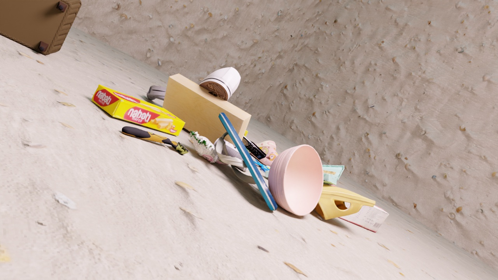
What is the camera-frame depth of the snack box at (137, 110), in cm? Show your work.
Opposite edges: (92, 96), (182, 128)
Real size parallel to the image plane ≈ 21.9 cm
Size in the image = sqrt((182 - 92)^2 + (128 - 96)^2) = 96 px
Focal length ≈ 360 px
Depth = focal length * real size / size in the image = 360 * 21.9 / 96 = 82.1 cm
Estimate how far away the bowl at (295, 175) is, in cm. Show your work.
Opposite edges: (300, 145), (300, 216)
Real size parallel to the image plane ≈ 15.6 cm
Size in the image = 216 - 145 = 71 px
Depth = focal length * real size / size in the image = 360 * 15.6 / 71 = 79.1 cm
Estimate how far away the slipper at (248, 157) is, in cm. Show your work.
Opposite edges: (221, 112), (275, 210)
Real size parallel to the image plane ≈ 24.3 cm
Size in the image = sqrt((275 - 221)^2 + (210 - 112)^2) = 112 px
Depth = focal length * real size / size in the image = 360 * 24.3 / 112 = 78.1 cm
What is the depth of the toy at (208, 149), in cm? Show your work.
Opposite edges: (189, 132), (223, 163)
Real size parallel to the image plane ≈ 10.6 cm
Size in the image = sqrt((223 - 189)^2 + (163 - 132)^2) = 46 px
Depth = focal length * real size / size in the image = 360 * 10.6 / 46 = 83.0 cm
